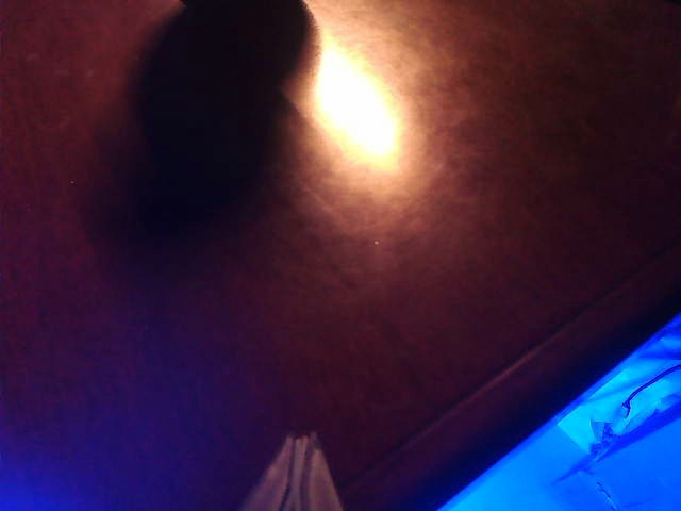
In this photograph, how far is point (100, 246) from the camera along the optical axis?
0.173 m

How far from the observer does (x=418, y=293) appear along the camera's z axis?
0.500 ft

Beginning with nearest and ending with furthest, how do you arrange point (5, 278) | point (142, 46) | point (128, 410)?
1. point (128, 410)
2. point (5, 278)
3. point (142, 46)

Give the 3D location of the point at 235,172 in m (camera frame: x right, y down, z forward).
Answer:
(-0.043, -0.031, 0.188)

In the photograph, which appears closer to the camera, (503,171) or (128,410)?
(128,410)

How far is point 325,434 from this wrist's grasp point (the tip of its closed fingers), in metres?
0.037

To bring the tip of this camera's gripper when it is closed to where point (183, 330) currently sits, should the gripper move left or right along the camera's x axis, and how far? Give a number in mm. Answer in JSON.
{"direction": "left", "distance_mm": 42}

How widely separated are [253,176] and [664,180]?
0.148 m

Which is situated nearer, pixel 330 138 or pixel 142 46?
pixel 330 138

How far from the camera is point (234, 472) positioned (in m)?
0.127

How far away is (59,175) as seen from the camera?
19.5 centimetres

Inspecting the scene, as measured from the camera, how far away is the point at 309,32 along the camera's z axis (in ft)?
0.781

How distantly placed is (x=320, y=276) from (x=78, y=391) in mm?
79

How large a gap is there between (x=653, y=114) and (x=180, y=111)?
19.4 cm

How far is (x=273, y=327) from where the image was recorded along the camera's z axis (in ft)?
0.490

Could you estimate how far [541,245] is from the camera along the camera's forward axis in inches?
6.25

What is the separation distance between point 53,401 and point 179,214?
0.072 metres

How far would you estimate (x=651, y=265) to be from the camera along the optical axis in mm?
153

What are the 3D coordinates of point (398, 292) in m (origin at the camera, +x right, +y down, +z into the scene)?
(0.016, 0.012, 0.153)

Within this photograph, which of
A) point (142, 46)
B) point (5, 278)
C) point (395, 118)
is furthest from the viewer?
point (142, 46)

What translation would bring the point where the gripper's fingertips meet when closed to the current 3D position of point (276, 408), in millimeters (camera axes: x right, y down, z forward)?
(-11, 6, 40)

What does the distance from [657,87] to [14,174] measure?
0.868 feet

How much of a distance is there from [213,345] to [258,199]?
5.8cm

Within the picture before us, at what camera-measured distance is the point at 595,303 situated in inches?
5.76

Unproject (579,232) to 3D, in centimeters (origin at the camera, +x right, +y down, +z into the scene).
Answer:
(7.7, -0.7, 16.1)

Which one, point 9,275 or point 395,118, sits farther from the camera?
point 395,118

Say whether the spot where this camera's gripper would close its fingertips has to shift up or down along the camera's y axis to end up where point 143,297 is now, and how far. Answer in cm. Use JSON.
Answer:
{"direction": "up", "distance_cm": 2.3}
